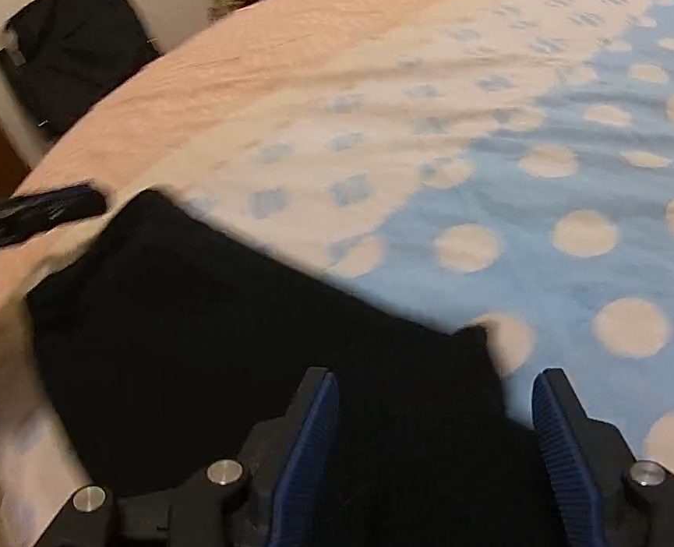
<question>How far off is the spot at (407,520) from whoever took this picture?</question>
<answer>about 13.8 centimeters</answer>
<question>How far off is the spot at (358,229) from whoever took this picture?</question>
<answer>about 26.2 centimeters</answer>
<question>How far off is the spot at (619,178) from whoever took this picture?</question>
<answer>about 22.0 centimeters</answer>
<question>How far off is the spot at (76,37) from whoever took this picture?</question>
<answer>about 156.5 centimeters</answer>
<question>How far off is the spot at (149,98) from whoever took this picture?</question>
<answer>about 51.5 centimeters</answer>
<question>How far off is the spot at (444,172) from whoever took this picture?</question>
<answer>about 26.8 centimeters</answer>
